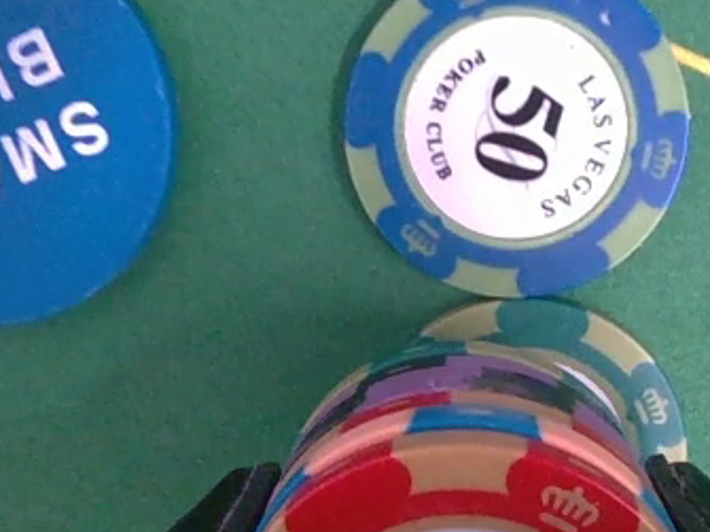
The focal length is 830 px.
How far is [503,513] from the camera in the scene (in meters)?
0.063

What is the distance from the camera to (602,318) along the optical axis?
0.098 metres

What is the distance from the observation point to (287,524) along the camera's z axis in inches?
2.66

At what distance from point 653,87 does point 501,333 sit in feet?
0.112

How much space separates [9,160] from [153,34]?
0.074ft

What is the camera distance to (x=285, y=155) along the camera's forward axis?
0.102m

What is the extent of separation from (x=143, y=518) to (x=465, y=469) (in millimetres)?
66

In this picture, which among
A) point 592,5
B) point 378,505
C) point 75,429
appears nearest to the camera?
point 378,505

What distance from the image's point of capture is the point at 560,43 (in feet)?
0.299

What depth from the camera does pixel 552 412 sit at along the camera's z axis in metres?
0.070

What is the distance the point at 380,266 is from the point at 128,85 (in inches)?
1.43

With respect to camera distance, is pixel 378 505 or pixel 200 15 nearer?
pixel 378 505

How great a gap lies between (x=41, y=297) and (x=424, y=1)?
0.192 feet

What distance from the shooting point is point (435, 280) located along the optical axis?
4.02 inches

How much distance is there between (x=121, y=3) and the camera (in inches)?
3.83

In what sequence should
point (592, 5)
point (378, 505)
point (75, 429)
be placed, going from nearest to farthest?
point (378, 505) < point (592, 5) < point (75, 429)

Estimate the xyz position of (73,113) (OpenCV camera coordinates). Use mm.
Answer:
(-33, -18, 101)

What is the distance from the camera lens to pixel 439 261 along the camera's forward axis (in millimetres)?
99

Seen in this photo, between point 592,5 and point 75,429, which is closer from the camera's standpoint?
point 592,5

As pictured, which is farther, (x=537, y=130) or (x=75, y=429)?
(x=75, y=429)

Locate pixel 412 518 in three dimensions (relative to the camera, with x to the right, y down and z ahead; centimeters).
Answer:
(0.4, 1.9, 6.4)

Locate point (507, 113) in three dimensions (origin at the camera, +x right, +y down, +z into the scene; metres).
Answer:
(0.018, -0.018, 0.094)
